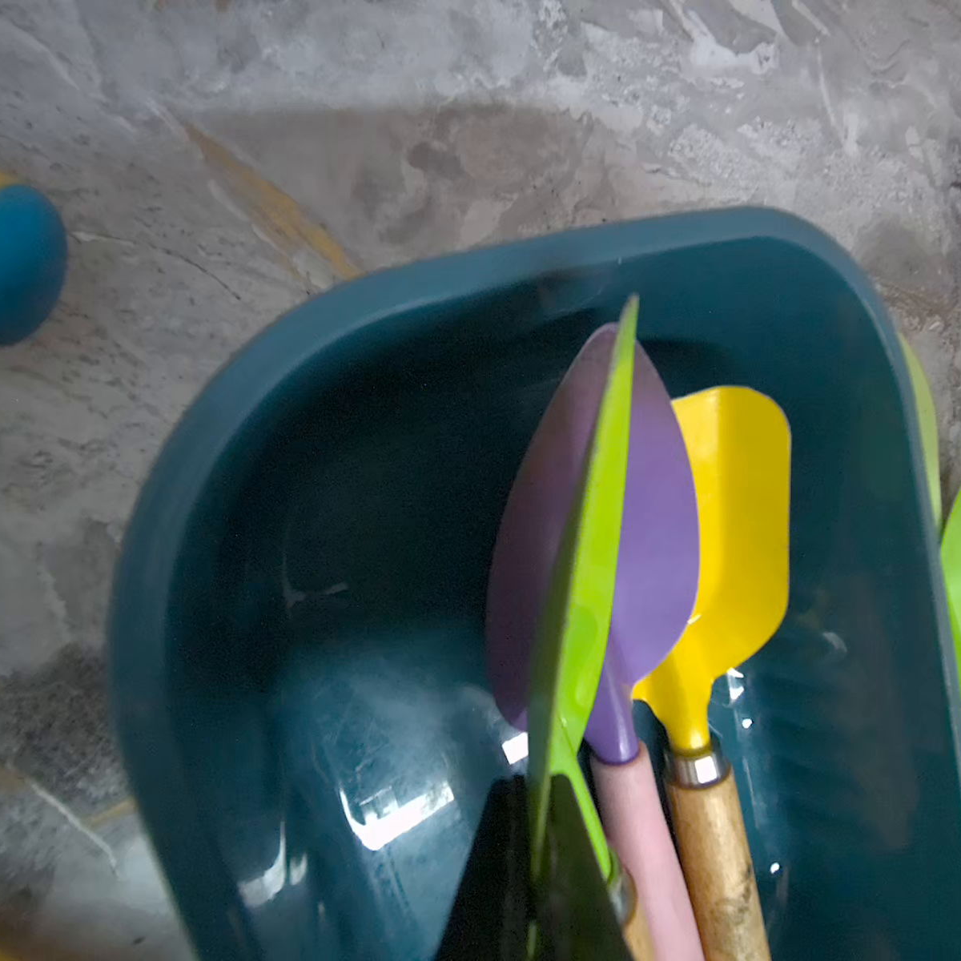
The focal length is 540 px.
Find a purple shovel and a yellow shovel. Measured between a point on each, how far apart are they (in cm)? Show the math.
Purple shovel: at (657, 548), depth ≈ 13.7 cm
Yellow shovel: at (732, 422), depth ≈ 14.1 cm
Gap in the image plane ≈ 3.7 cm
Depth gap = 14.1 − 13.7 = 0.4 cm
Distance = √(gap in the image plane² + depth gap²) = √(3.7² + 0.4²) = 3.7 cm
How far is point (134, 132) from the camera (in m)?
0.111
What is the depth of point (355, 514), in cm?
13.0
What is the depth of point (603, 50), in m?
0.164
